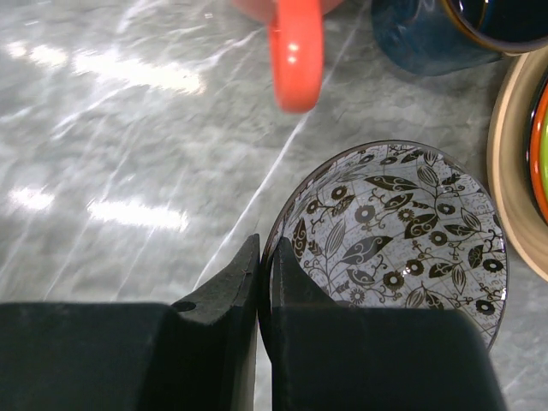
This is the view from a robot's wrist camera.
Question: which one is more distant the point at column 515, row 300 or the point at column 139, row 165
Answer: the point at column 515, row 300

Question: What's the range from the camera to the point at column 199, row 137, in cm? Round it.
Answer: 19 centimeters

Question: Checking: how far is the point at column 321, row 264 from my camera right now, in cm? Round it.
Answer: 16 centimeters

